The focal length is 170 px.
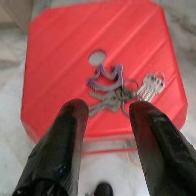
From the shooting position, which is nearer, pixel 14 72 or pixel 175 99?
pixel 175 99

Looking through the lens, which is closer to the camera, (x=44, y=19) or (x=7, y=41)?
(x=44, y=19)

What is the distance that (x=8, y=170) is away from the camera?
684 millimetres

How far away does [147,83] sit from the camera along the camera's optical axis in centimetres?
25.7

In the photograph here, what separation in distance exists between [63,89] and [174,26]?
78.5 cm

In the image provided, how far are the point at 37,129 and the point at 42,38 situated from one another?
6.81 inches

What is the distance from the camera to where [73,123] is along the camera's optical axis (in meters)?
0.07

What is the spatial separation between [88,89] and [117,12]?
16.5 centimetres

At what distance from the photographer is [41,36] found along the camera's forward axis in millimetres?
318

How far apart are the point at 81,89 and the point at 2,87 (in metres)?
0.71

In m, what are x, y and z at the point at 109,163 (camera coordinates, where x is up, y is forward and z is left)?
(-0.258, 0.645, -0.045)

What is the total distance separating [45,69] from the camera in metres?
0.29

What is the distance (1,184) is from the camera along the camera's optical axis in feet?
2.20

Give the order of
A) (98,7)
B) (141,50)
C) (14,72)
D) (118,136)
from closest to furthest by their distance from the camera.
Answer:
(118,136) < (141,50) < (98,7) < (14,72)

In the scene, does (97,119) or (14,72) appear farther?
(14,72)

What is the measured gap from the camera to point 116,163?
2.106ft

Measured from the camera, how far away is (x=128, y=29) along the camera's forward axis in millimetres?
296

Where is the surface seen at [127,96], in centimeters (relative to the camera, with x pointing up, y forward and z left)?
(0.1, 25.1, -4.6)

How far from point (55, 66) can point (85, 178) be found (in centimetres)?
50.8

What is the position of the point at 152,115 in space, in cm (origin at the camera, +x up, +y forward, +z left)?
(-0.8, 7.3, -2.4)

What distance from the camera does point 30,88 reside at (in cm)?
28.4

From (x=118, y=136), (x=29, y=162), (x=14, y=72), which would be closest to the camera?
(x=29, y=162)

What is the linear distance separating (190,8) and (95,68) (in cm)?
85.7
